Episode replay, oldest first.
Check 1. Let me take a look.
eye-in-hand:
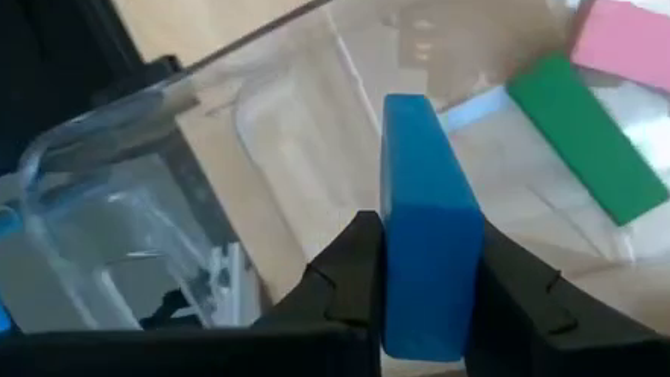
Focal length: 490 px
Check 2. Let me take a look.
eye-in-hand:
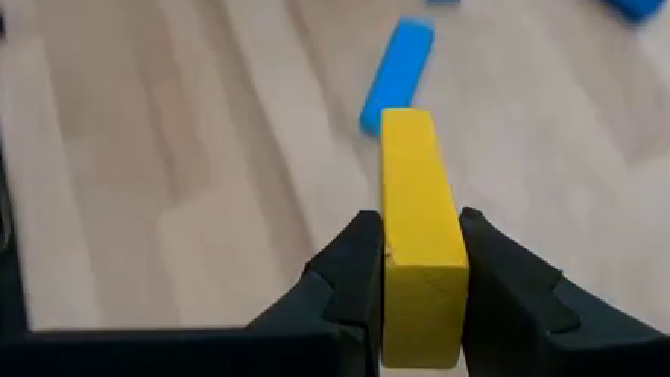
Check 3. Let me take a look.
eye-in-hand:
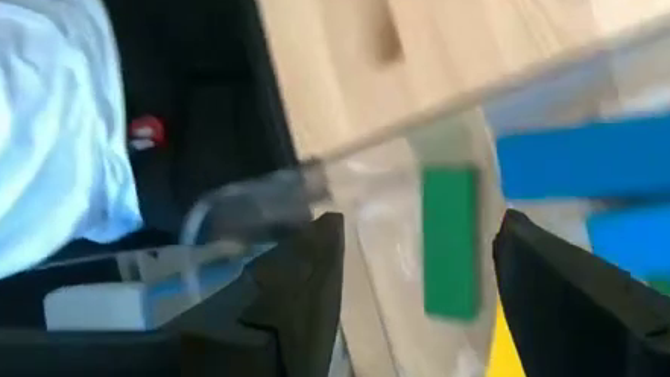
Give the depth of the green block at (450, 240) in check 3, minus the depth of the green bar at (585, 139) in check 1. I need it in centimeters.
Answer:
5.0 centimetres.
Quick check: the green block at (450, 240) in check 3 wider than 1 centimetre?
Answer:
Yes.
